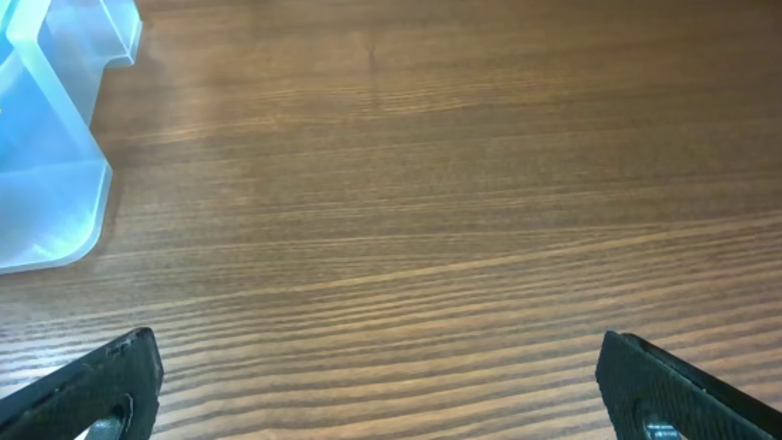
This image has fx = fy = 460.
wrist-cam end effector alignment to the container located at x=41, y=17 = left by 18.0 cm / up by 5.2 cm
